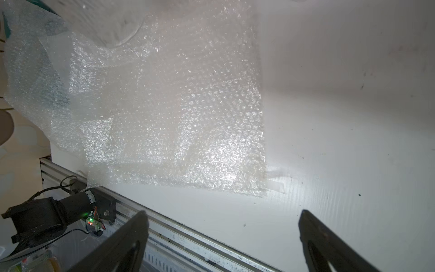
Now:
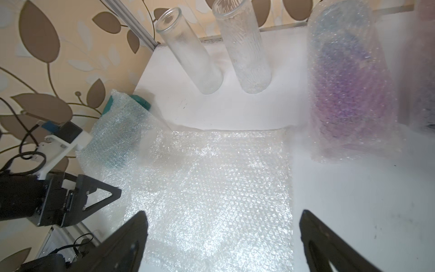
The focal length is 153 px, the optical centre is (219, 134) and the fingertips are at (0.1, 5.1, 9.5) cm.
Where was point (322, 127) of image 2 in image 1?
out of view
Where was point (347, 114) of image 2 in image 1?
out of view
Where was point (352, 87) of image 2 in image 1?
out of view
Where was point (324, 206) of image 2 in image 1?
[299, 69]
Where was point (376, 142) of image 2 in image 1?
out of view
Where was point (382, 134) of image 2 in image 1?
out of view
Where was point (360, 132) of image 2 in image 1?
out of view
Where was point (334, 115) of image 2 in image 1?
out of view
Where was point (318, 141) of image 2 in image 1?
out of view
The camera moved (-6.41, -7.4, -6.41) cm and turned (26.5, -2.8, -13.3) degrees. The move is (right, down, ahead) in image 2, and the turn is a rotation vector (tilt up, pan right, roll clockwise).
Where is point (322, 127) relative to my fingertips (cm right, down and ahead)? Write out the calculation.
Same point in image 1: out of view, so can't triangulate
Depth: about 23.5 cm
Right of the camera = (x - centre x) * depth / focal length = (322 - 219) * 23.5 / 153 = 15.8 cm
Down from the camera = (y - centre y) * depth / focal length = (127 - 134) * 23.5 / 153 = -1.1 cm
From the fingertips = (right, down, depth) - fingertips = (15.8, -1.1, 23.5) - (0.1, 5.1, 9.5) = (15.7, -6.2, 14.0) cm
Between the fingers? no
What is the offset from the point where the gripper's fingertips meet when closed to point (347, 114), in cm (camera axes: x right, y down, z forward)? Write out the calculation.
Same point in image 1: out of view, so can't triangulate
Depth: about 21.3 cm
Right of the camera: about 18.0 cm
Down from the camera: about -2.6 cm
From the fingertips = (right, down, depth) - fingertips = (18.0, -2.6, 21.3) - (0.1, 5.1, 9.5) = (17.9, -7.7, 11.8) cm
Between the fingers? no
